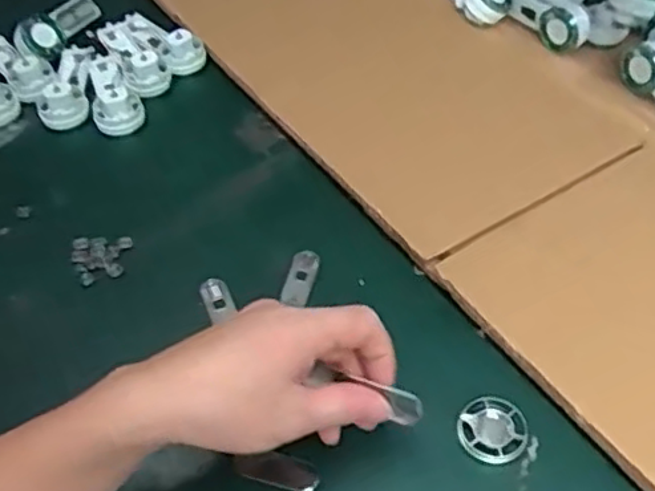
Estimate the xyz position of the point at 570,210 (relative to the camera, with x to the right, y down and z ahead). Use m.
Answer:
(0.175, -0.025, 0.566)

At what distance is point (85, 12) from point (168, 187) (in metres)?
0.24

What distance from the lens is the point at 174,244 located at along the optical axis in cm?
56.3

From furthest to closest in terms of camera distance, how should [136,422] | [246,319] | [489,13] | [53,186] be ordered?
[489,13] > [53,186] > [246,319] > [136,422]

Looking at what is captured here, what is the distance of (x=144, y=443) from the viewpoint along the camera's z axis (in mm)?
362

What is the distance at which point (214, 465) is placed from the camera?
0.44 meters

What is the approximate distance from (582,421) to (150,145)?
1.281 feet

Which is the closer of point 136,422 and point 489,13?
point 136,422

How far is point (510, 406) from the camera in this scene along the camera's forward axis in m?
0.47

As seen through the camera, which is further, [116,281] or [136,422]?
[116,281]

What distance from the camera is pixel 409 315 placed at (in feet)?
1.73

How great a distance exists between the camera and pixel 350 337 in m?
0.40

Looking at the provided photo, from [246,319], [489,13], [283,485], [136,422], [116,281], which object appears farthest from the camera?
[489,13]

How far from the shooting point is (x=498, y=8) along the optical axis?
698 mm

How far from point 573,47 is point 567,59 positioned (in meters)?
0.03

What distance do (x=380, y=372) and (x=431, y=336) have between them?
0.10 metres

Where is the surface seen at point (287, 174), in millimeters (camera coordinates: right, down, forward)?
(-31, -56, 611)

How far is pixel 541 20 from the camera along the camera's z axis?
0.69 meters

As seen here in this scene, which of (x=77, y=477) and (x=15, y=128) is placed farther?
(x=15, y=128)

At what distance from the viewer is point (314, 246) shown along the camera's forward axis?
565 mm

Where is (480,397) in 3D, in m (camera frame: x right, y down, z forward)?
(0.092, 0.092, 0.473)

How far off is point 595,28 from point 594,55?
0.02 metres

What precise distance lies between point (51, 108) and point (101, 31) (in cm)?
11.2
